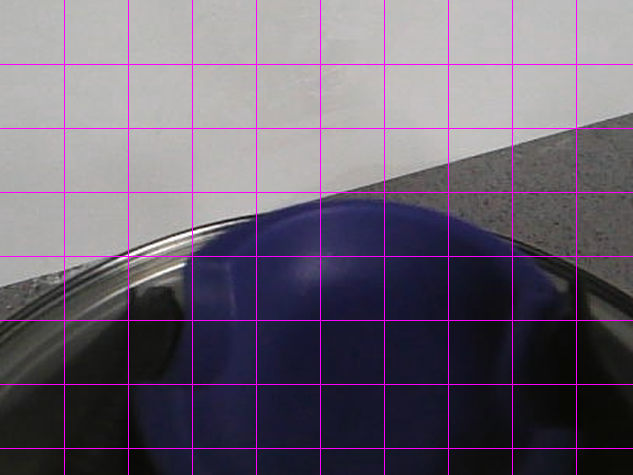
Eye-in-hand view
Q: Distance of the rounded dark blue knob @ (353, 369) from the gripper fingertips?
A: 0.4 centimeters
